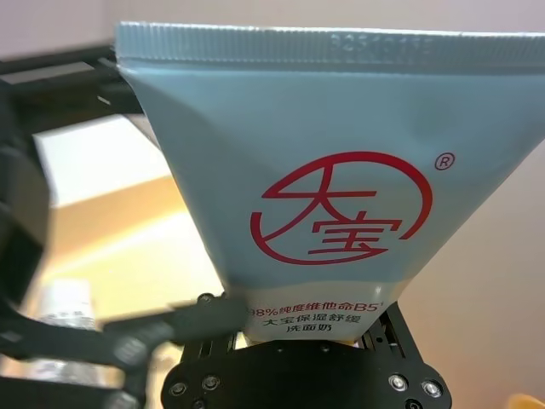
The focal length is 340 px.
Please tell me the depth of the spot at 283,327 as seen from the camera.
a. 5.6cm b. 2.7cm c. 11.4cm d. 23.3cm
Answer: c.
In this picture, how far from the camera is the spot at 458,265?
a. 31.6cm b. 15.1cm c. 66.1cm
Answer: a.
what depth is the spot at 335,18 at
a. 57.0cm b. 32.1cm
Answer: b.
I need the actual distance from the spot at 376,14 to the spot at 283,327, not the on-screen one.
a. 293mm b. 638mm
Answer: a.
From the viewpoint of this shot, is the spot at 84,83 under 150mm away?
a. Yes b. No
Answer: a.
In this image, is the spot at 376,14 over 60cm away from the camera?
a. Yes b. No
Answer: b.
